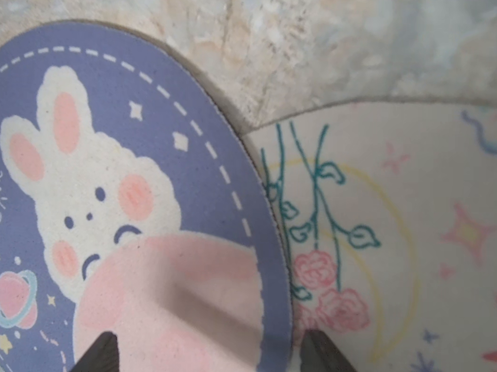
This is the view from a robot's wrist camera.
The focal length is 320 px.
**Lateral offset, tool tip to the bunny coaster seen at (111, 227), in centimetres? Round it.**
4 cm to the left, approximately.

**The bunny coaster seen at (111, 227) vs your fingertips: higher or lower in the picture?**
In the picture, the bunny coaster seen at (111, 227) appears higher than the fingertips.

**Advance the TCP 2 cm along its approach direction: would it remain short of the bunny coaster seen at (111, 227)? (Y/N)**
Y

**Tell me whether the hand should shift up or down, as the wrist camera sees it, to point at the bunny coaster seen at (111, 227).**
Direction: up.

